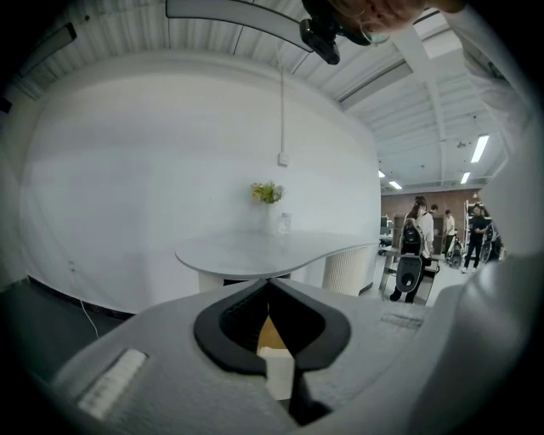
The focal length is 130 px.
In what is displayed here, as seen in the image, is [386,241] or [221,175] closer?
[221,175]

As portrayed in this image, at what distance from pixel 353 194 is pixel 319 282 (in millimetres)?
1161

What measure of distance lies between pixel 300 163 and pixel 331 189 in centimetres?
46.7

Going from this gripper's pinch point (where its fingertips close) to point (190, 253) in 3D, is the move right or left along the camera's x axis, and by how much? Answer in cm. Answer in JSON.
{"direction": "left", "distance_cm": 26.6}

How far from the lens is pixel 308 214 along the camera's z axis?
45.18 inches

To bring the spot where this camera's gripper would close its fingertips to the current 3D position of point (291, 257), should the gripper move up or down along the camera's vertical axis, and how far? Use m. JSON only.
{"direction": "down", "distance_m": 0.077}

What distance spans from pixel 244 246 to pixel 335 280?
704mm

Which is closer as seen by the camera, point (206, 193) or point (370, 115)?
point (206, 193)

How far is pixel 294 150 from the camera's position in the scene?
1085 mm

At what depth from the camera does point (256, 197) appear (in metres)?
0.780

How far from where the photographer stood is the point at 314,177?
1182 mm

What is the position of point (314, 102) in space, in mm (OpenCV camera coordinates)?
(533, -1416, 1235)

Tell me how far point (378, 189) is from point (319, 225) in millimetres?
1692

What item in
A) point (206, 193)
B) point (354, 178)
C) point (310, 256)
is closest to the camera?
point (310, 256)

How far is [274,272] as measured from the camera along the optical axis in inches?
11.11

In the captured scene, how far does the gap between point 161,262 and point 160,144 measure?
2.616 feet

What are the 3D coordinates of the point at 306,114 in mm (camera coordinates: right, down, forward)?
(378, -1121, 1163)

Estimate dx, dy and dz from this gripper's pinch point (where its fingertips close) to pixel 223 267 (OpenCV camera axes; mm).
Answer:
(-126, 70, 177)

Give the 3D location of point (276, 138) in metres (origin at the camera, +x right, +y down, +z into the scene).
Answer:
(0.041, -0.679, 1.010)

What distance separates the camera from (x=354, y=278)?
0.748 m

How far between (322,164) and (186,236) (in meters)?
1.367

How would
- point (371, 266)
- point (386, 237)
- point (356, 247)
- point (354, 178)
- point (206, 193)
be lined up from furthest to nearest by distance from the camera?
point (386, 237)
point (371, 266)
point (354, 178)
point (206, 193)
point (356, 247)

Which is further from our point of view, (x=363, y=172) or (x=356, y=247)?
(x=363, y=172)

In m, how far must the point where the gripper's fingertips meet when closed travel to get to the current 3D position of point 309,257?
0.322

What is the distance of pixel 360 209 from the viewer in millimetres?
1559

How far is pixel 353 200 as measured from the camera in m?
1.470

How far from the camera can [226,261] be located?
0.329 meters
